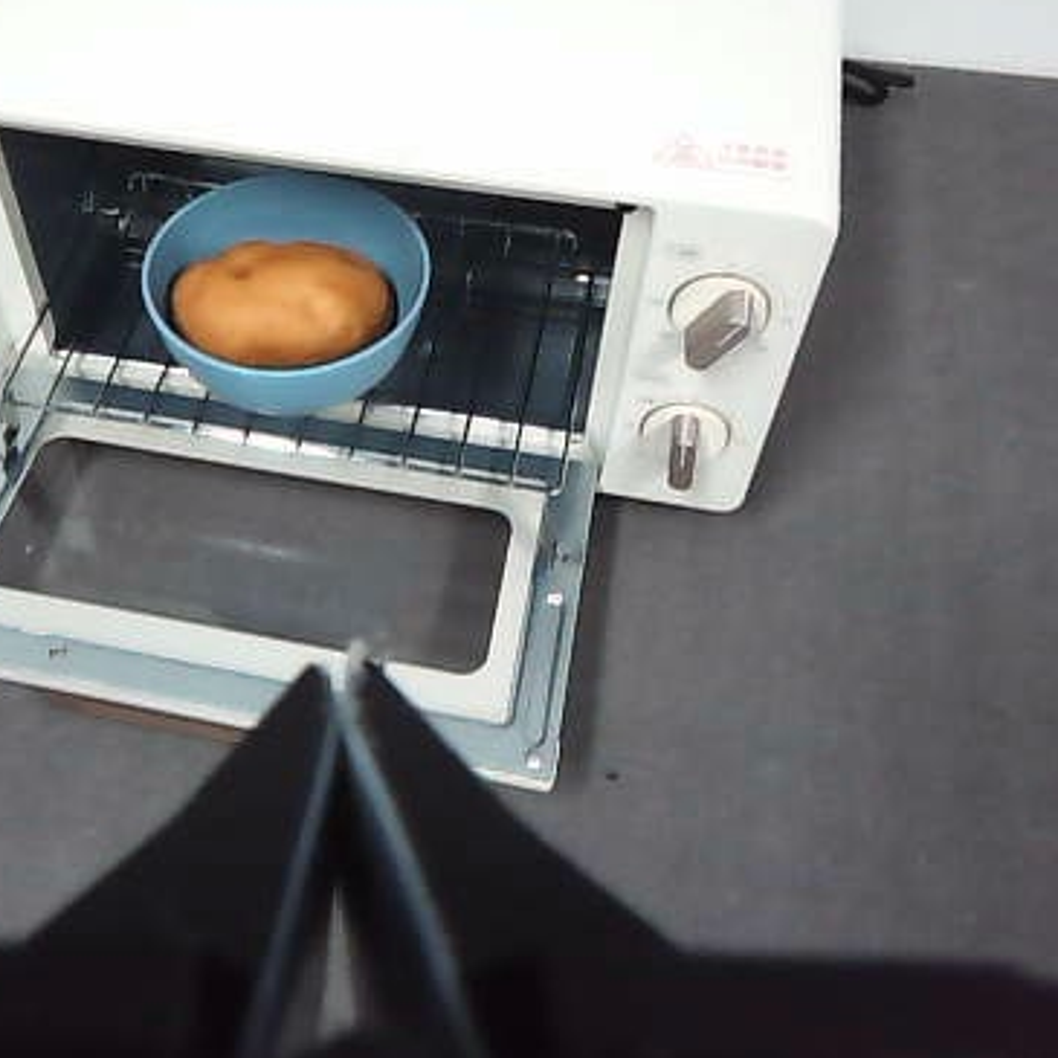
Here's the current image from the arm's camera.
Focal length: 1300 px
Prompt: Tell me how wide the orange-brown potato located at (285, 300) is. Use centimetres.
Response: 5.1 centimetres

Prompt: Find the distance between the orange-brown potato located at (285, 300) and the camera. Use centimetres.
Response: 52.6 centimetres

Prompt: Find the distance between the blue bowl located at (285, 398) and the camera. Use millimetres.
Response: 527 millimetres

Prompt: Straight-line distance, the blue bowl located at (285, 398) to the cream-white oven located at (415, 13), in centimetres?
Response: 16.6 centimetres

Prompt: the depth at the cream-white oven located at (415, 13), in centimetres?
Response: 53.4 centimetres

